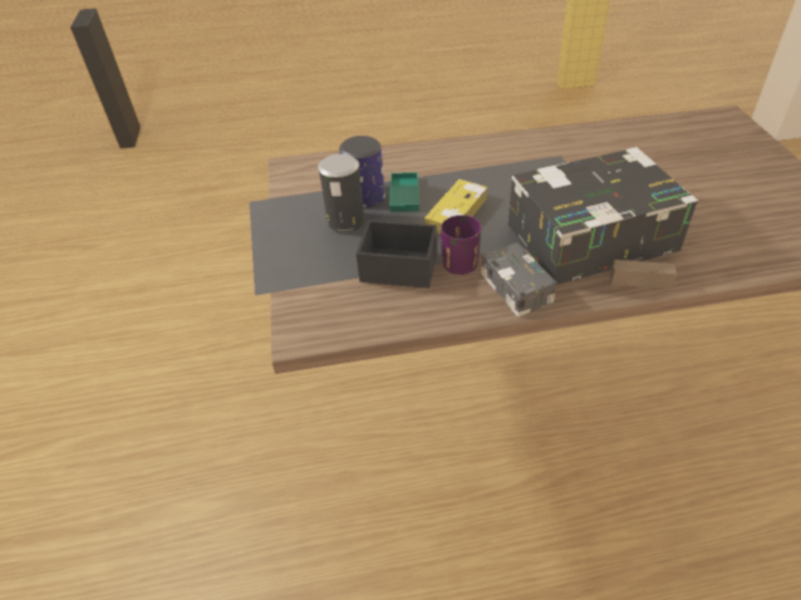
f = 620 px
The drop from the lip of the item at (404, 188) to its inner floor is 1.3 centimeters.
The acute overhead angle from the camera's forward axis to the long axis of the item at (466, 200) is 33°.
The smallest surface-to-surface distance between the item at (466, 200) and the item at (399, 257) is 4.7 centimeters.
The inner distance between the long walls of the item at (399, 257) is 7.7 centimeters.
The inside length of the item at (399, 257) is 10.4 centimeters.
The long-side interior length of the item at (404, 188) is 10.2 centimeters.
